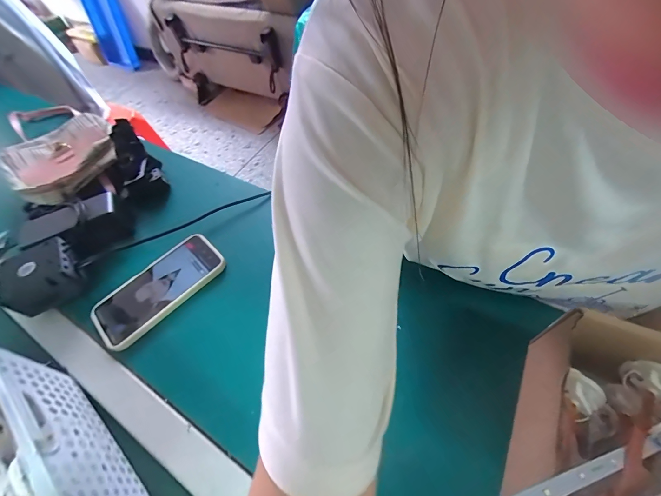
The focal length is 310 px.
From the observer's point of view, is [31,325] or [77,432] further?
[31,325]

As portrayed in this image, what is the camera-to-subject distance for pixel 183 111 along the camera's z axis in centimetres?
185.9

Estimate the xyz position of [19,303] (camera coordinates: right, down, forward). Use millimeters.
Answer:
(-369, 66, 365)

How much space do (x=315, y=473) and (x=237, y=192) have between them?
432 millimetres

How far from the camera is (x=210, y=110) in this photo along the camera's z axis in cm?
182.3

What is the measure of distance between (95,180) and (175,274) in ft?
0.786

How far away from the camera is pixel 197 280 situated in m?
0.403

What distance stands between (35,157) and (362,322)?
27.36 inches

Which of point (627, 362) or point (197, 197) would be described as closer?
point (627, 362)

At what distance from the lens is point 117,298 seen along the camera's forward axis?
39.6 cm

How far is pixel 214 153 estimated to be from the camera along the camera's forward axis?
1.735 metres

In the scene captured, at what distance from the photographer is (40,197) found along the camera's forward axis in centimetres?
46.5

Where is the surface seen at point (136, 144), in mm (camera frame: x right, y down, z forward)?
(-312, -167, 495)

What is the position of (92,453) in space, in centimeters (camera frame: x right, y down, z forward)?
(-20.7, 17.9, 26.7)

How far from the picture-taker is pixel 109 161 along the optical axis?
0.495 meters

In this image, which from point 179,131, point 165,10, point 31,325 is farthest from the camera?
point 179,131

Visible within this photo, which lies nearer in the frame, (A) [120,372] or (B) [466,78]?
(B) [466,78]

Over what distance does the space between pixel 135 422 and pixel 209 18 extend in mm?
1652

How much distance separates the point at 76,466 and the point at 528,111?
39.1 cm

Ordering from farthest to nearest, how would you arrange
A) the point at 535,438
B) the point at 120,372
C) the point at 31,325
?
the point at 31,325
the point at 120,372
the point at 535,438

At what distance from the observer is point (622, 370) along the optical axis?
0.266 meters

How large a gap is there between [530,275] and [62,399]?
444 mm

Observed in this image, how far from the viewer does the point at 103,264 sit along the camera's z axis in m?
0.408
